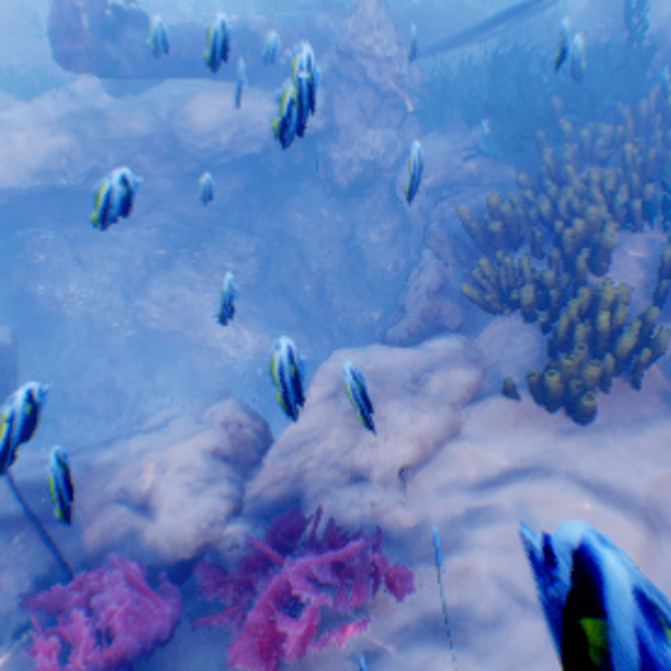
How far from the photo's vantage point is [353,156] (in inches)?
555

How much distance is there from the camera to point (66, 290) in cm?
1654

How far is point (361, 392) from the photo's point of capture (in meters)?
5.09

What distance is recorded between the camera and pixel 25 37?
68.4 ft

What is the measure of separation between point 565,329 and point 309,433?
102 inches

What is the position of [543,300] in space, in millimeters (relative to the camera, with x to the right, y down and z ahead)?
(2152, -380, 7893)

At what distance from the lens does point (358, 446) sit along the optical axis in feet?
23.2

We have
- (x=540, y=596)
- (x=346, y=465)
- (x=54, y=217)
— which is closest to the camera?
(x=540, y=596)

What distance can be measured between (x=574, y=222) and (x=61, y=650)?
6.11 metres

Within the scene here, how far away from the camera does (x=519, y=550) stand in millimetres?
6081

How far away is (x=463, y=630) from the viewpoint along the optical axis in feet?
18.7

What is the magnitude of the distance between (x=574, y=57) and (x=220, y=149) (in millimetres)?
7412

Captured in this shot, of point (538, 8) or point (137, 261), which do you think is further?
point (137, 261)

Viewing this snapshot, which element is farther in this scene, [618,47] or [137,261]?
[137,261]

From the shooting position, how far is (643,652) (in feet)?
3.64

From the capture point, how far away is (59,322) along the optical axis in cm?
1664

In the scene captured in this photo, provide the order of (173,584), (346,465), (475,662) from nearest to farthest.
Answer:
1. (475,662)
2. (173,584)
3. (346,465)

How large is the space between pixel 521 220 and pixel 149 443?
16.2ft

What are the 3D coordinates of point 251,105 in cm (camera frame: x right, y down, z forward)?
(-161, -453, 1507)

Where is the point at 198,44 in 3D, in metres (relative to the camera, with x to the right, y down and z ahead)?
(-2.60, -5.60, 14.72)

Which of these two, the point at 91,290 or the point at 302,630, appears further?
the point at 91,290

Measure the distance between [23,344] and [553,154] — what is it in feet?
39.2
